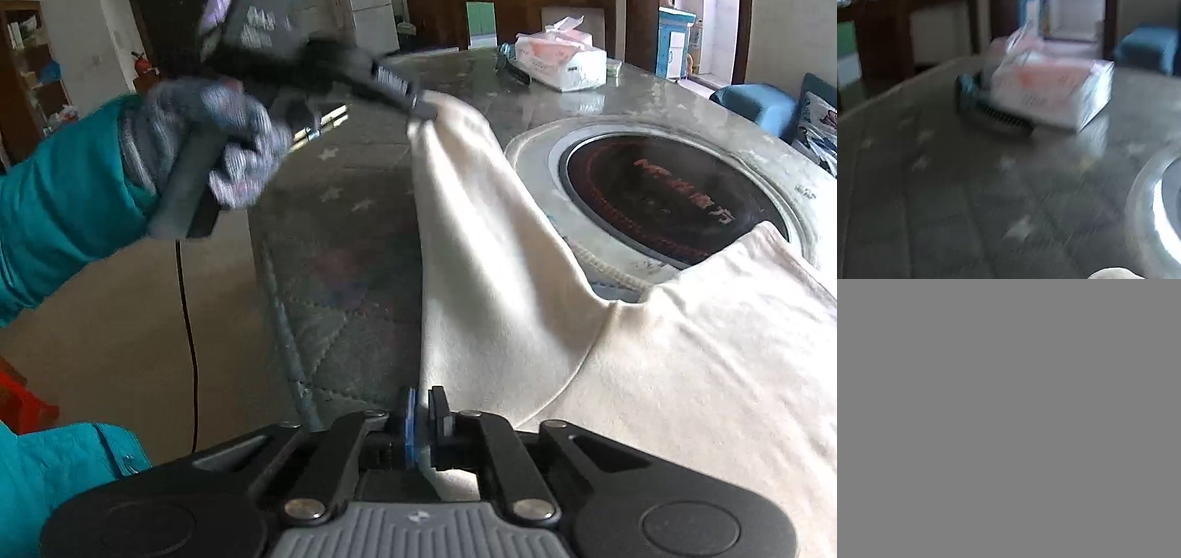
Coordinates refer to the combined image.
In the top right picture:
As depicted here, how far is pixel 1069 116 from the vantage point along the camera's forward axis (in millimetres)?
401

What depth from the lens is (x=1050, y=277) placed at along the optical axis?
22.2 cm

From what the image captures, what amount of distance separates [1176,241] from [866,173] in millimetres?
297

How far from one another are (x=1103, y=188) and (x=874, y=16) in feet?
6.581

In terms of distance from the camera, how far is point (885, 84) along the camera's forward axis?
2938 mm

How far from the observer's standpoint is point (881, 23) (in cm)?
278.9

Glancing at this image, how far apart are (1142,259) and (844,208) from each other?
0.256 meters

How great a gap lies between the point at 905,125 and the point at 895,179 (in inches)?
4.91

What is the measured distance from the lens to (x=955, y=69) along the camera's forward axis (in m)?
0.658

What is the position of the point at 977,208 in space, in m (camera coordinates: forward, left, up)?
(0.295, 0.026, -0.054)

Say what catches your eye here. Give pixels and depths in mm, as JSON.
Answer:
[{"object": "tissue pack", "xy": [1055, 90], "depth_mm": 405}]

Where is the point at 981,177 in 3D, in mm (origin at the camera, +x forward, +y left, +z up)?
(334, 25, -34)

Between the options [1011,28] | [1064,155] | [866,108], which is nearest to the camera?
[1064,155]

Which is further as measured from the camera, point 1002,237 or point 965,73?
point 965,73

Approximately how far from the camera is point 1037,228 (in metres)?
0.267

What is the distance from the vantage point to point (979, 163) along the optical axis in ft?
1.176

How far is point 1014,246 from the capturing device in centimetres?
25.1

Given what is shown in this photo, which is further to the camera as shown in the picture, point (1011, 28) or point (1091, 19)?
point (1091, 19)
